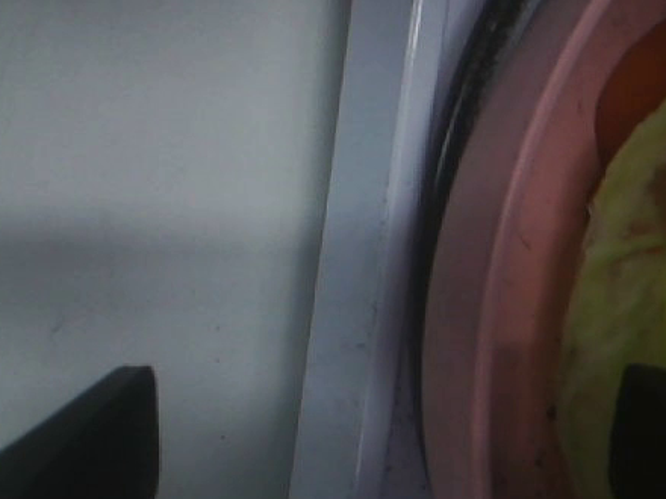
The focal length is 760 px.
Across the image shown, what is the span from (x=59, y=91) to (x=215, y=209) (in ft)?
0.144

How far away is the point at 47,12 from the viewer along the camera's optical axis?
0.552ft

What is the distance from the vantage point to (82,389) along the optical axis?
0.183 m

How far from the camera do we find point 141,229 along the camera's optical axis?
0.183 meters

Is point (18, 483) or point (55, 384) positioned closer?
point (18, 483)

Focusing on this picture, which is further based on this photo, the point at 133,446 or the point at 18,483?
the point at 133,446

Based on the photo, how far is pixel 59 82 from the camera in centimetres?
17.1

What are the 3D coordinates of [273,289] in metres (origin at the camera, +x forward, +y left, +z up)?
(0.201, 0.016, -0.010)

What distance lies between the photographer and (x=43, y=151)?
172 millimetres

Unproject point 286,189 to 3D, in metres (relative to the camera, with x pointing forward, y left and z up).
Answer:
(0.198, 0.012, 0.016)

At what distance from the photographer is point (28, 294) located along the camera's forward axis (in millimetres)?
175

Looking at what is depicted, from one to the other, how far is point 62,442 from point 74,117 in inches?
3.89

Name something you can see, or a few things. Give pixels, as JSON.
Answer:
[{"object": "sandwich", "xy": [631, 330]}]

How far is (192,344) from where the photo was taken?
193 millimetres

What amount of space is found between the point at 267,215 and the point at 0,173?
6.1 centimetres

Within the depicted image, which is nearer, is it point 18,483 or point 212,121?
point 18,483

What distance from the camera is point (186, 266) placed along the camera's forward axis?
189 mm

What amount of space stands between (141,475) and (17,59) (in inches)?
3.89
